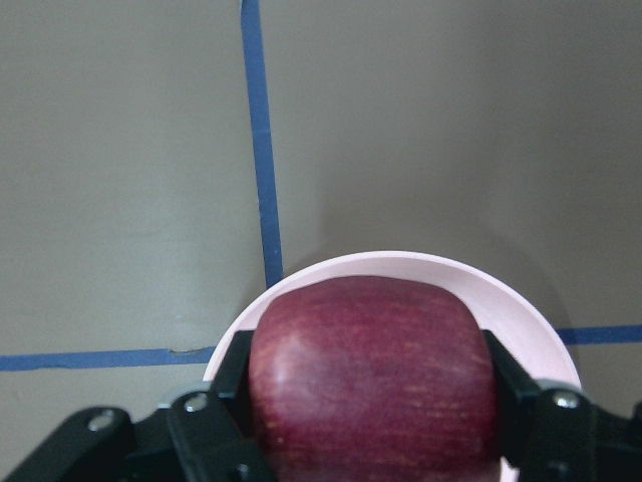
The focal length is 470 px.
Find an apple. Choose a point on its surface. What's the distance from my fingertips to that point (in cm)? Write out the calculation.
Where the fingertips would meet: at (363, 353), depth ~ 15.9 cm
Apple: at (373, 379), depth ~ 12.1 cm
Forward = object depth - fingertip depth = 12.1 - 15.9 = -3.8 cm
Right of the fingertips ~ 0.0 cm
Down from the fingertips ~ -0.3 cm
Total distance = sqrt(forward**2 + right**2 + down**2) = sqrt((-3.8)**2 + 0.0**2 + (-0.3)**2) = 3.8 cm
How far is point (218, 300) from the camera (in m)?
0.261
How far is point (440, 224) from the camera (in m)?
0.248
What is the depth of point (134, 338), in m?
0.267
